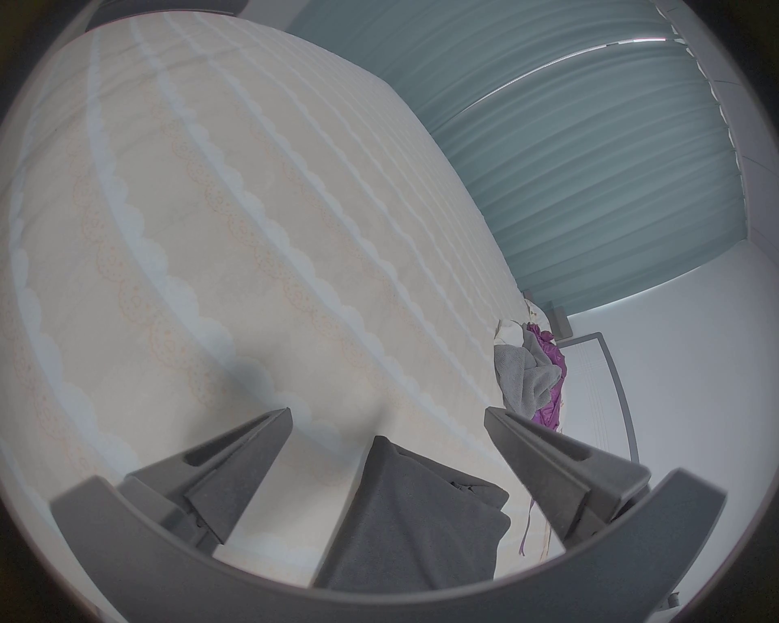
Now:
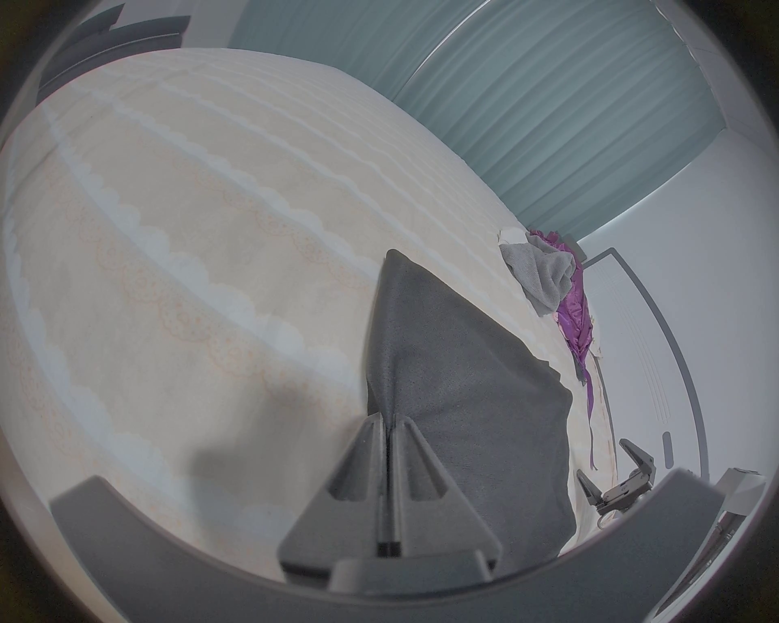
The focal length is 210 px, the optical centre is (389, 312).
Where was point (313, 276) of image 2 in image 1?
[297, 485]
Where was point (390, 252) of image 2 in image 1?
[379, 432]
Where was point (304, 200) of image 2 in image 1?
[295, 369]
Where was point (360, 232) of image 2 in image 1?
[354, 405]
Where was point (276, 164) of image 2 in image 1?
[265, 296]
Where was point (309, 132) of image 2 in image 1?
[325, 209]
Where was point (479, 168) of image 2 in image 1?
[496, 223]
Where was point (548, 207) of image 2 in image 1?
[550, 277]
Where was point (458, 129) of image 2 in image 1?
[488, 180]
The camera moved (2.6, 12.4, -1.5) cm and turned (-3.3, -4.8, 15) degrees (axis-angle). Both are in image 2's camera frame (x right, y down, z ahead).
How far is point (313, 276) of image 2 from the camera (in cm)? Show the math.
Same point in image 1: (297, 485)
Lens distortion: too large to triangulate
Estimated depth ≈ 11.7 cm
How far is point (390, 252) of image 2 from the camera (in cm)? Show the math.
Same point in image 1: (379, 432)
Lens distortion: too large to triangulate
Estimated depth ≈ 16.0 cm
